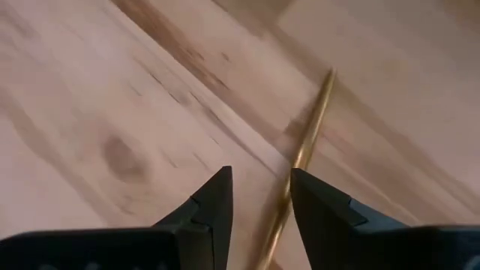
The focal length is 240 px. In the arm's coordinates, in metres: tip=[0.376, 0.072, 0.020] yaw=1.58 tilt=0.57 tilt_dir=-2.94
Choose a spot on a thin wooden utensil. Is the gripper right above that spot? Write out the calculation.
Thin wooden utensil: at (304, 151)
Where the gripper would land: (269, 177)
Error right in the picture ≈ 0.019 m
Error up in the picture ≈ 0.014 m
Picture right, in the arm's axes = (cos(yaw), sin(yaw)) = (cos(1.58), sin(1.58)) = (-0.009, 1.000)
Picture up, in the arm's axes = (-sin(yaw), cos(yaw)) = (-1.000, -0.009)
Move = error right × picture right + error up × picture up = 0.019 × (-0.009, 1.000) + 0.014 × (-1.000, -0.009) = (-0.014, 0.019) m
Target = tip + move = (0.376, 0.072) + (-0.014, 0.019) = (0.362, 0.091) m
Length of the move = √((-0.014)² + 0.019²) = 0.024 m
Lined up (within 0.02 m)? 0.024 ≥ 0.02, so no
